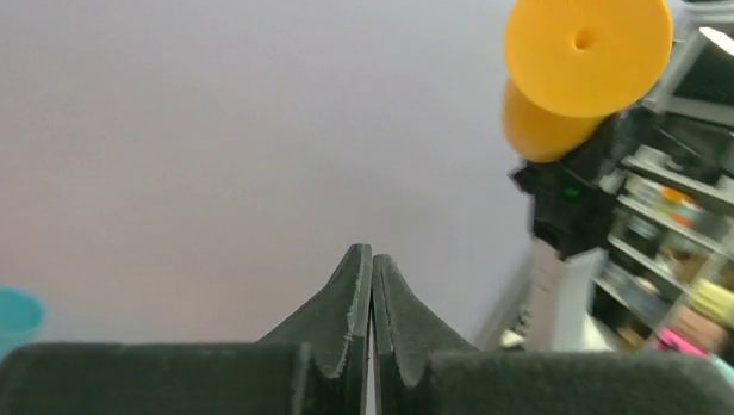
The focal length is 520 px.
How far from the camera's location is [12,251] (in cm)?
76.9

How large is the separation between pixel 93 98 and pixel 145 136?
85 millimetres

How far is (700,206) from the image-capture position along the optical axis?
3921 millimetres

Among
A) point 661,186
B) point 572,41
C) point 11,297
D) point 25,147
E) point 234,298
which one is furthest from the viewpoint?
point 661,186

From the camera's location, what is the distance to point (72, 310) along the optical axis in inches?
32.06

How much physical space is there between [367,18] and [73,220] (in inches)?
20.77

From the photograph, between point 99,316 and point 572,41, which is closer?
point 572,41

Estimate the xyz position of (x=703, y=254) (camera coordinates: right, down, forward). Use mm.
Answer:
(2490, 347, 3761)

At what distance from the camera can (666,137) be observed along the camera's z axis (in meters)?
4.427

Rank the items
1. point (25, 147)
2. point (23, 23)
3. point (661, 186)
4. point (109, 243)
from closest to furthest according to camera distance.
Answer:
point (23, 23)
point (25, 147)
point (109, 243)
point (661, 186)

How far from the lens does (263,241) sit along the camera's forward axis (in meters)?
0.826

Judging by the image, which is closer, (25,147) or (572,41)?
(572,41)

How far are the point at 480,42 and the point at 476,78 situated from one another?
53 millimetres

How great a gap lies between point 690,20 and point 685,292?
11.479 ft

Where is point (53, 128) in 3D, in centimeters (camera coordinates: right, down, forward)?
(-44.3, -11.2, 72.0)

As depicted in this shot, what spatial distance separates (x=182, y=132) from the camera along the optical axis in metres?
0.749

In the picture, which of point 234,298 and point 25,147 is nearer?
point 25,147

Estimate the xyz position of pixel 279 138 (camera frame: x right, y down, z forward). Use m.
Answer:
(-0.131, -0.103, 0.772)

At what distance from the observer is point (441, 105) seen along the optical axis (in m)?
0.788

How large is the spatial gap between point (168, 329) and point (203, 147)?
0.315 m

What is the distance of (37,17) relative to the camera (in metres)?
0.668

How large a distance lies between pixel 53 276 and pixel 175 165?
261mm

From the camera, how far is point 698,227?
12.675 ft
